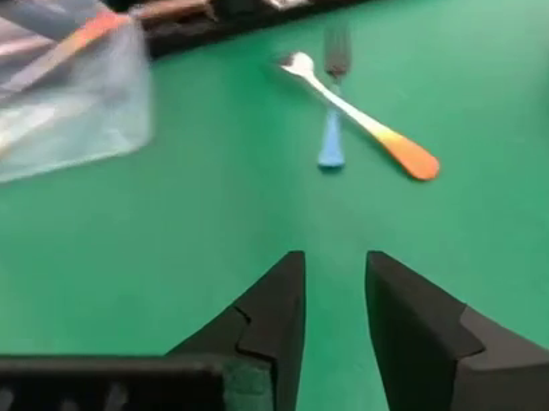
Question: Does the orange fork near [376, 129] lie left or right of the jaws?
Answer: right

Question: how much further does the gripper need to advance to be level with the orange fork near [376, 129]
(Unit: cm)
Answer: 22.2

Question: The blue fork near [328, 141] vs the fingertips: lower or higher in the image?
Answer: higher

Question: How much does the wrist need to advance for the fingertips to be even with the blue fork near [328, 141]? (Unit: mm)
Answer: 222

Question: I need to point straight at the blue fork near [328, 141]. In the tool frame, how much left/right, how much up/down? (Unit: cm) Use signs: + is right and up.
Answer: [1.3, -2.0]

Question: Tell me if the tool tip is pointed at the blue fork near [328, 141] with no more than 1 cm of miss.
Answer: no

